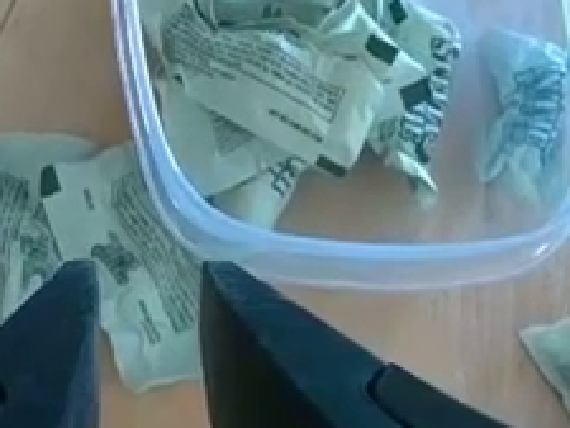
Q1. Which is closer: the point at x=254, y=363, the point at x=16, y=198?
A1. It's the point at x=254, y=363.

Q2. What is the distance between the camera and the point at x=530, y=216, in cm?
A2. Looks like 22.0 cm.

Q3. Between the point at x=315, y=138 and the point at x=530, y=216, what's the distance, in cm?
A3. roughly 7.0 cm

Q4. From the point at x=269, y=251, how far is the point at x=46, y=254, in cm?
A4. I get 5.4 cm.

